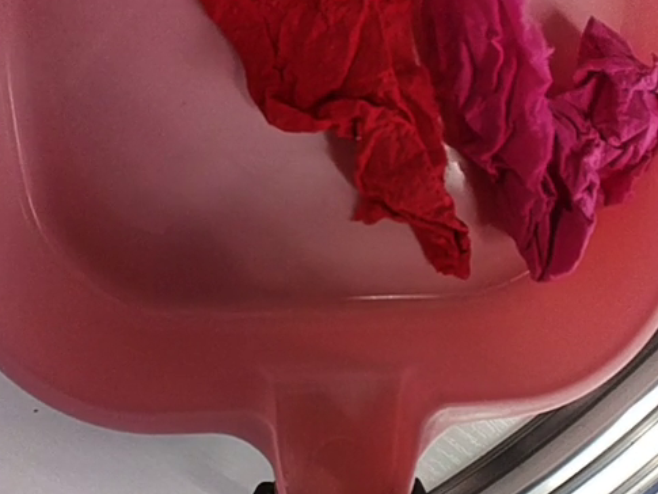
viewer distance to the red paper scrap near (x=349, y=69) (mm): 67
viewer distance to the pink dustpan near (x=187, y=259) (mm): 86
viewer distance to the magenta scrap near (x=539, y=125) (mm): 66
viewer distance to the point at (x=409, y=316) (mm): 88
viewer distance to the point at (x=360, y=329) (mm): 86
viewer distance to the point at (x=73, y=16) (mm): 68
